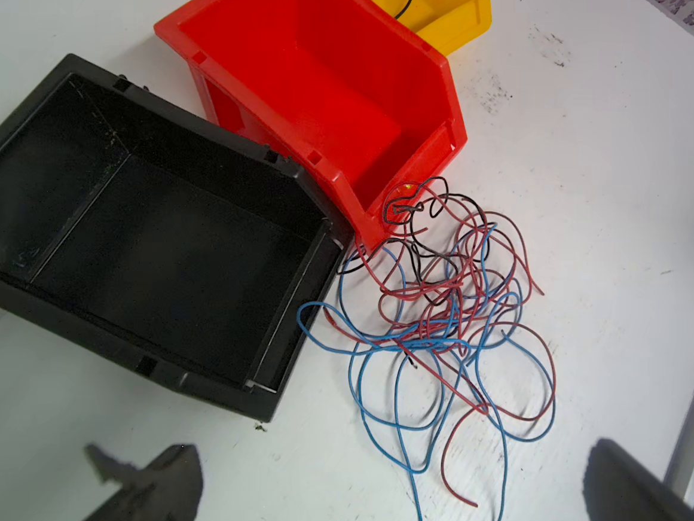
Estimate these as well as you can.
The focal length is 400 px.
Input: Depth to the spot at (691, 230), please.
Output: roughly 33.0 centimeters
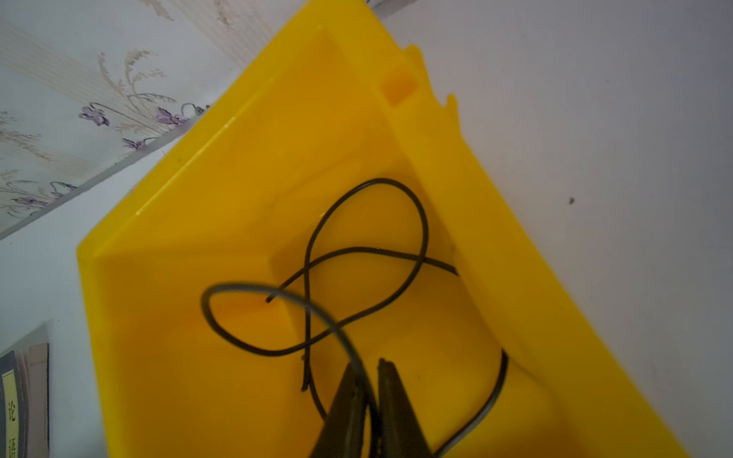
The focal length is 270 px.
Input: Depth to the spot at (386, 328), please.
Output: roughly 12.5 centimeters
